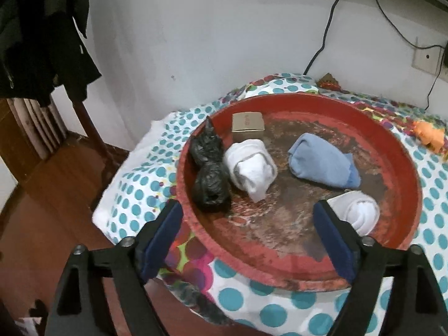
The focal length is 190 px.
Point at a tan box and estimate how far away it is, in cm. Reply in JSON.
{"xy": [247, 125], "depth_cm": 26.0}
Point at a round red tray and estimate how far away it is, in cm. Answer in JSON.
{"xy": [269, 241], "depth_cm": 18.0}
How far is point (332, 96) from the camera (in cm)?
40.1
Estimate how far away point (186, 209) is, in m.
0.17
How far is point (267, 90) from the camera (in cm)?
38.8
